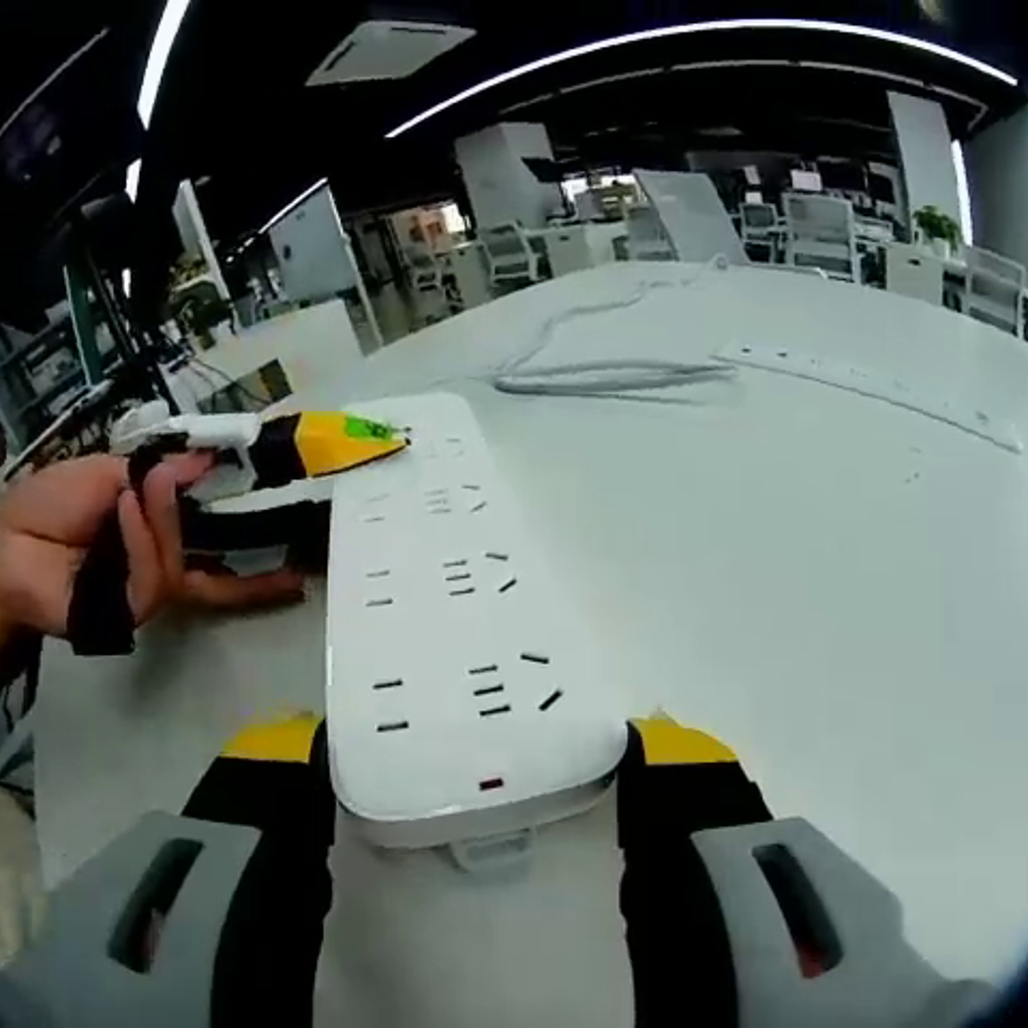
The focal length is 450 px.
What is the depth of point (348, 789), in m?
0.09
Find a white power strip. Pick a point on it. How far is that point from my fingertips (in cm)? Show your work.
Where the fingertips would meet: pixel (514, 706), depth: about 12.8 cm
White power strip: pixel (474, 722), depth: about 9.8 cm
Ahead = object depth - fingertip depth = 9.8 - 12.8 = -3.0 cm
Right of the fingertips: about -1.2 cm
Down from the fingertips: about -0.9 cm
Total distance = sqrt(ahead^2 + right^2 + down^2) = sqrt((-3.0)^2 + (-1.2)^2 + (-0.9)^2) = 3.4 cm
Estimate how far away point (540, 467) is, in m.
0.25
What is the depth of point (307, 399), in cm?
49.9
